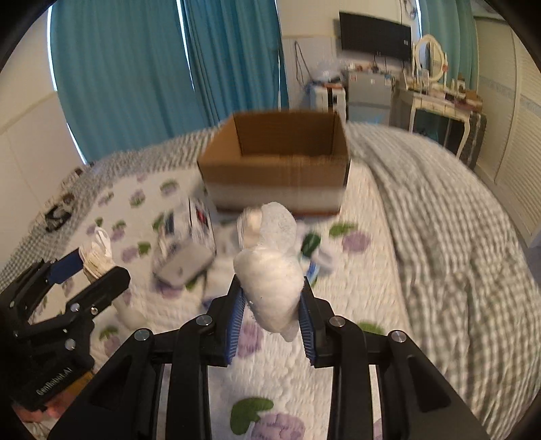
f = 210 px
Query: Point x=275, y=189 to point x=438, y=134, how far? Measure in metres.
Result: 2.296 m
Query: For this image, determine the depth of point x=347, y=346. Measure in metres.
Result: 0.060 m
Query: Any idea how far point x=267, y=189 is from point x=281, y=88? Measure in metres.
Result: 1.953 m
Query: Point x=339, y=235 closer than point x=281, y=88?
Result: yes
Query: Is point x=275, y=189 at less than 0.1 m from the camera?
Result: no
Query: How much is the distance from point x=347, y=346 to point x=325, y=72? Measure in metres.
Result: 1.907 m
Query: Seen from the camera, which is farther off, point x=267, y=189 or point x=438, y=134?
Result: point x=438, y=134
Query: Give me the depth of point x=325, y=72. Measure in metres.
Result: 1.350 m
